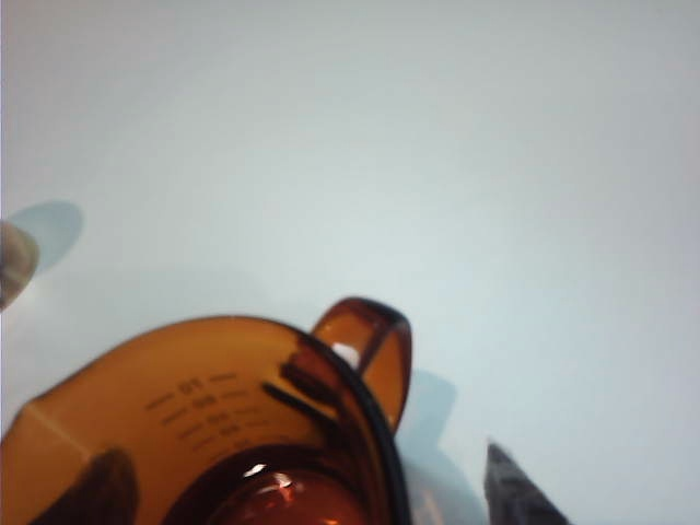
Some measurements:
Prompt: Across and up/down, how far is the small amber measuring cup seen at (220, 416) from where the TCP is pointing?
Response: 1.7 cm left and 0.8 cm up

